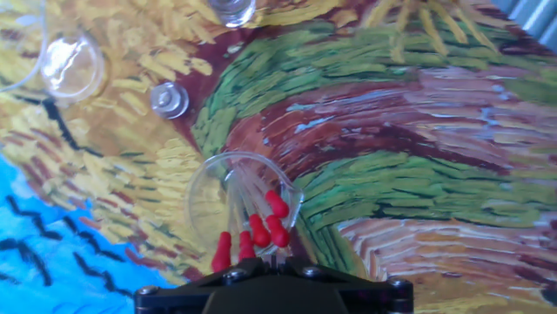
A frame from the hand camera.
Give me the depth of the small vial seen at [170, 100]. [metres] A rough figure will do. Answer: 0.41 m
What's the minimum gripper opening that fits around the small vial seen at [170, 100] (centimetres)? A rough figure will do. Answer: 4 cm
